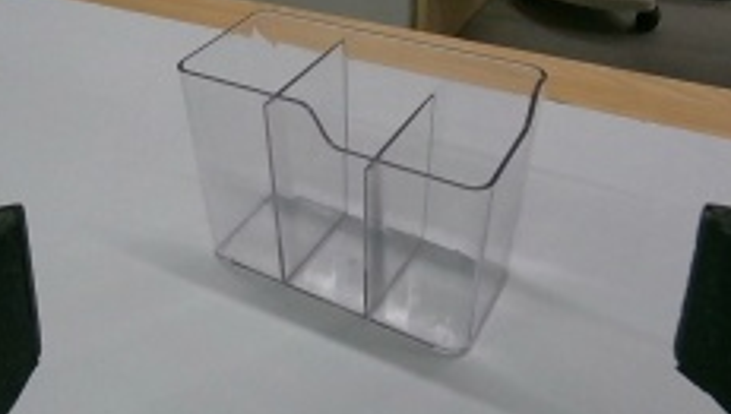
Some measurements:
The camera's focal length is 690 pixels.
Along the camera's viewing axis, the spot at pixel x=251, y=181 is 27.7 cm out.
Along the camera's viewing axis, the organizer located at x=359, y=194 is 25.0 cm out.
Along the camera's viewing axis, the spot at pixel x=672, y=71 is 170.0 cm out.
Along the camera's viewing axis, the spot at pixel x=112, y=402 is 26.0 cm out.
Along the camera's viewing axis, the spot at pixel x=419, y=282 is 26.5 cm out.
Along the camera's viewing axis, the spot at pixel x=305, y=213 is 27.2 cm out.
